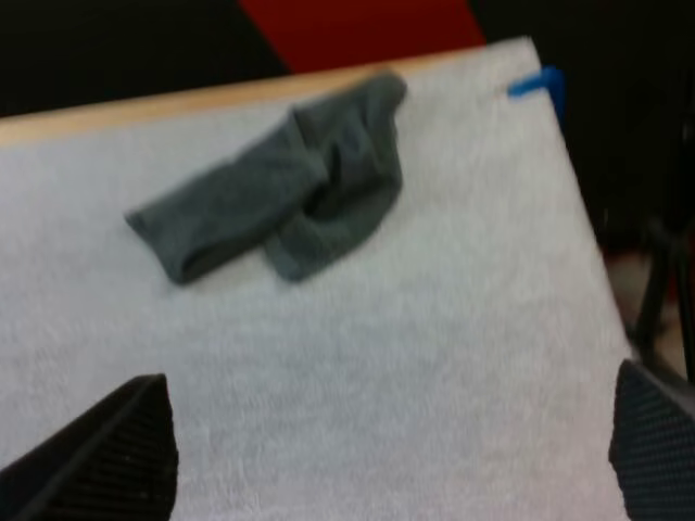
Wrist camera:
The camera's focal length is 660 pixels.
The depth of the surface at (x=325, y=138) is 62 cm.
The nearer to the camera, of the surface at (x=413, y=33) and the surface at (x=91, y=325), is the surface at (x=91, y=325).
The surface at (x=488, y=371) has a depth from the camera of 47 cm.
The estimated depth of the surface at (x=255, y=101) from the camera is 70 cm.
